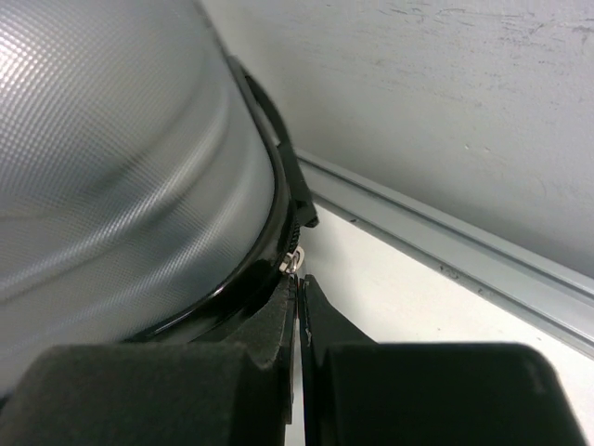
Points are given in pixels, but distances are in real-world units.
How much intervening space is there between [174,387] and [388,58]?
10.31 inches

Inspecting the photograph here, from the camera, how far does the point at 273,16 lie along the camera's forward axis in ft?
1.002

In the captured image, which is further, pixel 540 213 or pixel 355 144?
pixel 355 144

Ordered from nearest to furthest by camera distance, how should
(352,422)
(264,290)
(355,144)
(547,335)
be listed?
(352,422) → (264,290) → (547,335) → (355,144)

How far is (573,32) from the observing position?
158mm

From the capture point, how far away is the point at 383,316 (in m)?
0.241

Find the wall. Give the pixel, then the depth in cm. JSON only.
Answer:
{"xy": [418, 74], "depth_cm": 23.7}

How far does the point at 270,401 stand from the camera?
0.050 m

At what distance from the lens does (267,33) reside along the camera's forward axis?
328mm

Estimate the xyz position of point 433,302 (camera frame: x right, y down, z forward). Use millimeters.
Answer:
(95, 51, 238)

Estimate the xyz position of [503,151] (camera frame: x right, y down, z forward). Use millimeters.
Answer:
(137, -48, 229)

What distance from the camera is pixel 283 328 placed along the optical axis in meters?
0.089

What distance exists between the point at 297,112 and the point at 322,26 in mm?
118

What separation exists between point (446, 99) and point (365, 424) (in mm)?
247

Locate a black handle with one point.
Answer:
(290, 177)

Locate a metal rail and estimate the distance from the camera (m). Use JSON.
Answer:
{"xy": [445, 251], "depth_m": 0.266}

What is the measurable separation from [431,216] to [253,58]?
23.9 centimetres

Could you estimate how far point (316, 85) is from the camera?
0.328m

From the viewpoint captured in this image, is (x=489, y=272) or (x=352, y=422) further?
(x=489, y=272)

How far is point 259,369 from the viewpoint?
41 millimetres
